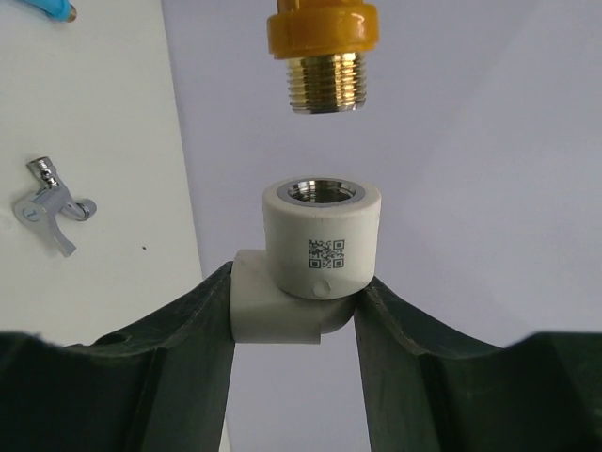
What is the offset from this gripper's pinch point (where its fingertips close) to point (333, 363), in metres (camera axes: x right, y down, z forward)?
(0.061, 0.243, 0.544)

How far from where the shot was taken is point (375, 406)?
95mm

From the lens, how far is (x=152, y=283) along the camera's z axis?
545 millimetres

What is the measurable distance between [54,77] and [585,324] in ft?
2.776

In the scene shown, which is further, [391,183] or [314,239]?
[391,183]

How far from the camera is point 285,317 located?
117 mm

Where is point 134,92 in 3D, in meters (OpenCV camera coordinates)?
(-0.255, -0.202, 0.557)

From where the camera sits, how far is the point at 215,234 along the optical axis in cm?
70.7

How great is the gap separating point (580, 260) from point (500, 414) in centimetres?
71.5

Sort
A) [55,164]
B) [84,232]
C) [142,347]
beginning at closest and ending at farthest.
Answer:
[142,347] < [55,164] < [84,232]

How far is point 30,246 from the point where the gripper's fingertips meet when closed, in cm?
32.8

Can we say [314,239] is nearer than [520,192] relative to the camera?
Yes

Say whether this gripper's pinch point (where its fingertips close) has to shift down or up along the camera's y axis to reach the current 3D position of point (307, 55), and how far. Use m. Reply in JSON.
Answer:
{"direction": "up", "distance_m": 0.057}

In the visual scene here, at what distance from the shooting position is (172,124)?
2.178 ft

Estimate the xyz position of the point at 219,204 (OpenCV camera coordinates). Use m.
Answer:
(-0.157, -0.039, 0.700)

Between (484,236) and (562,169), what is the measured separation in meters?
0.162

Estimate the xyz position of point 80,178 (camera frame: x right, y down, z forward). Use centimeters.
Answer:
(-25.9, -5.5, 42.5)

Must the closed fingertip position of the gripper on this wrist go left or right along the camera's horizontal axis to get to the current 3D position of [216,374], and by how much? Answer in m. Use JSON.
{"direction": "left", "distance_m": 0.021}

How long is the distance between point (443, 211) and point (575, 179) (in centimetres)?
21.2

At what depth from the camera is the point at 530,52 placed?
1.934 ft

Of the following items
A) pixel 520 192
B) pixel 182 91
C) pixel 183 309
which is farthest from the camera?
pixel 182 91

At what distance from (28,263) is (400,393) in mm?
393

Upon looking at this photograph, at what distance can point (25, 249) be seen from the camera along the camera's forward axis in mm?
346

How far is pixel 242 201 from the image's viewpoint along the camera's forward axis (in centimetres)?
69.2

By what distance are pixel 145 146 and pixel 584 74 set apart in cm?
70.2

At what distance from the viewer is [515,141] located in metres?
0.606

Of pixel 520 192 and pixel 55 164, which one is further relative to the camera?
pixel 520 192
